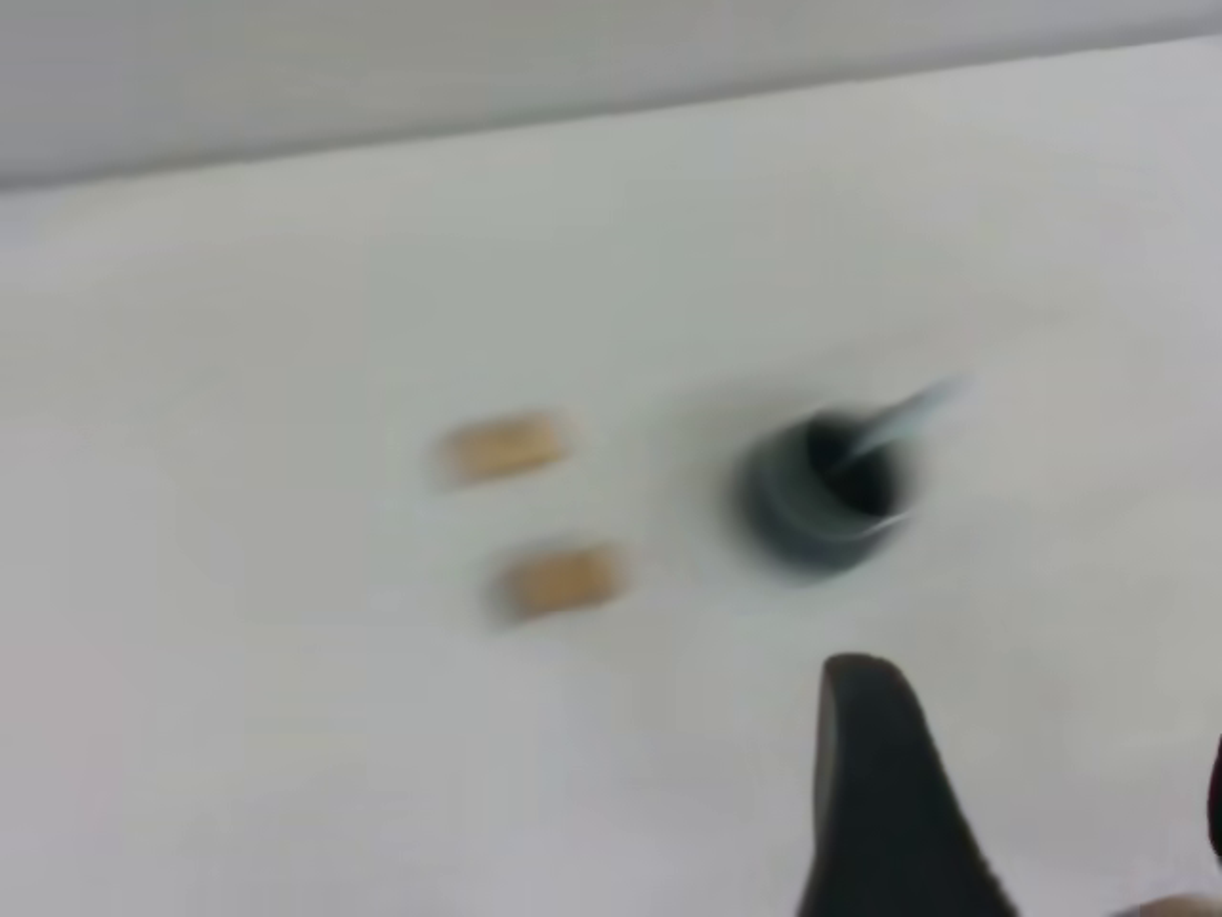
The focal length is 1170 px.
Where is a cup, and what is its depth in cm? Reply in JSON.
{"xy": [821, 501], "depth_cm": 63.8}
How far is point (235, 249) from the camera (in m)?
0.708
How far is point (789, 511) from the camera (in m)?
0.646
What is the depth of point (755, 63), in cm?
80.5
